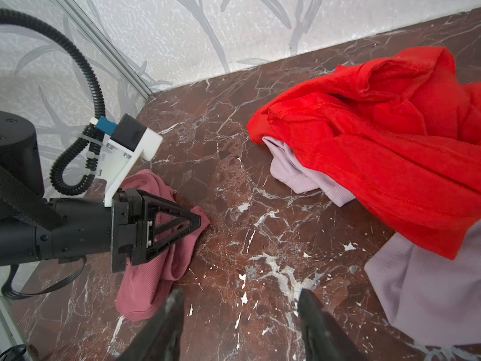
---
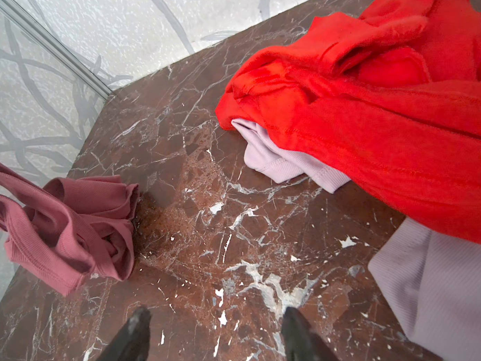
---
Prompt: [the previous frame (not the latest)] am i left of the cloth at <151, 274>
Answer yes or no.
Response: No

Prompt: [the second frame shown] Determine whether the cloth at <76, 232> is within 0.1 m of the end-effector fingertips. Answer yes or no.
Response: No

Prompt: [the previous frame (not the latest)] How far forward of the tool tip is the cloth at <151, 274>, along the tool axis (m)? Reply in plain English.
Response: The remaining forward travel before the fingers are even with the cloth at <151, 274> is 0.136 m.

